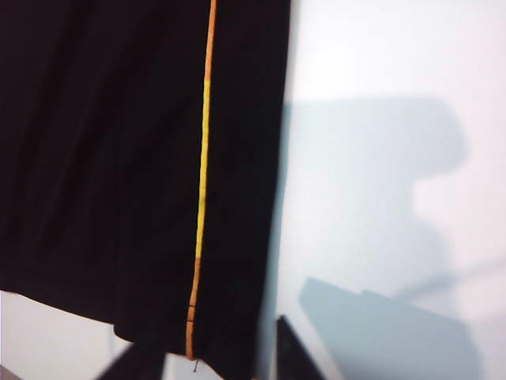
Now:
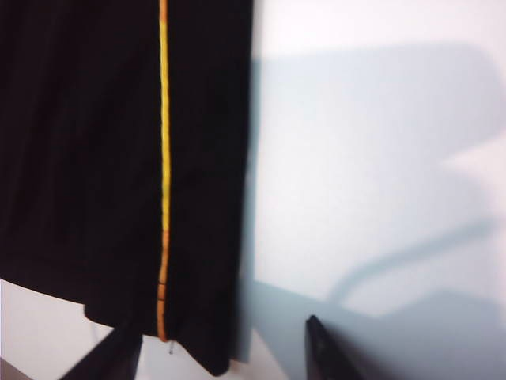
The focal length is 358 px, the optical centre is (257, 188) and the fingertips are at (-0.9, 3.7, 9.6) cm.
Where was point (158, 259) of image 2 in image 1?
[190, 284]
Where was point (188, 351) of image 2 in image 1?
[214, 369]
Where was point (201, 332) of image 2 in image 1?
[226, 351]
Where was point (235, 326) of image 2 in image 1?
[255, 347]
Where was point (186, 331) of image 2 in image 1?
[212, 350]
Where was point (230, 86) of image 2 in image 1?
[263, 129]
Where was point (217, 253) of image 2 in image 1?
[244, 281]
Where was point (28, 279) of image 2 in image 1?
[54, 299]
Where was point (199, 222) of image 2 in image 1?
[228, 252]
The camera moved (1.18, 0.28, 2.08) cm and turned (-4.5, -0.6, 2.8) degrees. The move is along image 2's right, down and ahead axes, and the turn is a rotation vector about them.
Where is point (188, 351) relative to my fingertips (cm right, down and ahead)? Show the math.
In image 1: (214, 369)
Lens distortion: small
With the camera's turn undone = (214, 369) rotated by (4.5, 0.6, -2.8) degrees = (227, 337)
Shift in x = 227 - 188 = 39 px
Pixels from centre = 227 - 257 = -30 px
Depth = (focal length × move right - pixels from centre × move ahead) / shift = (358 × 1.18 - (-30) × 2.08) / 39 = (422.44 - (-62.4)) / 39 = 484.84 / 39 = 12.4 cm
Right of the camera = (x - centre x) × depth / focal length = (188 - 257) × 12.4 / 358 = -2.4 cm
Down from the camera = (y - centre y) × depth / focal length = (351 - 188) × 12.4 / 358 = 5.6 cm
Offset = (right, down, depth) - fingertips = (-2.4, 5.6, 12.4) - (-0.9, 3.7, 9.6) = (-1.5, 1.9, 2.8) cm
Between the fingers? no
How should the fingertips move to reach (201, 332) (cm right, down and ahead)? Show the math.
In image 1: (226, 351)
Lens distortion: small
With the camera's turn undone = (226, 351) rotated by (4.5, 0.6, -2.8) degrees = (238, 319)
Shift in x = 238 - 201 = 37 px
Pixels from centre = 238 - 257 = -19 px
Depth = (focal length × move right - pixels from centre × move ahead) / shift = (358 × 1.18 - (-19) × 2.08) / 37 = (422.44 - (-39.52)) / 37 = 461.96 / 37 = 12.5 cm
Right of the camera = (x - centre x) × depth / focal length = (201 - 257) × 12.5 / 358 = -2.0 cm
Down from the camera = (y - centre y) × depth / focal length = (332 - 188) × 12.5 / 358 = 5.0 cm
Offset = (right, down, depth) - fingertips = (-2.0, 5.0, 12.5) - (-0.9, 3.7, 9.6) = (-1.1, 1.3, 2.9) cm
Between the fingers? no
